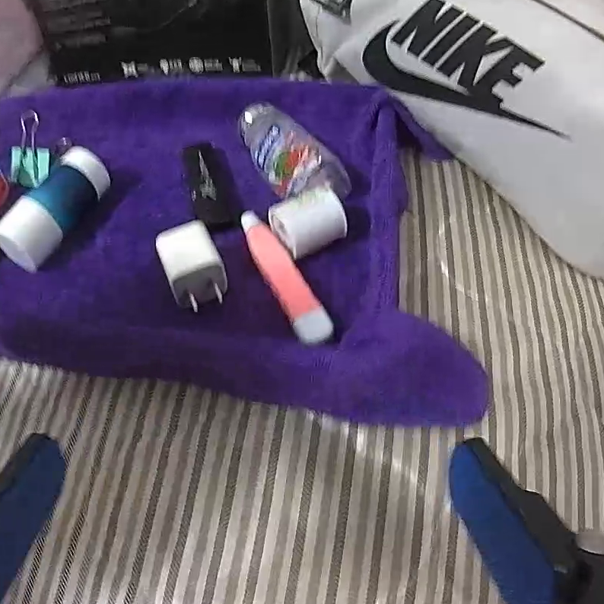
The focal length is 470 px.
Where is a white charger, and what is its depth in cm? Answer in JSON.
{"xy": [190, 258], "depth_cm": 21.9}
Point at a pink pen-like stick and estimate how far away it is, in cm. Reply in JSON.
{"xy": [313, 326], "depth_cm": 20.8}
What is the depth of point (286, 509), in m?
0.179
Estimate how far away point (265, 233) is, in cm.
24.2
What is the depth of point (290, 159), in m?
0.248
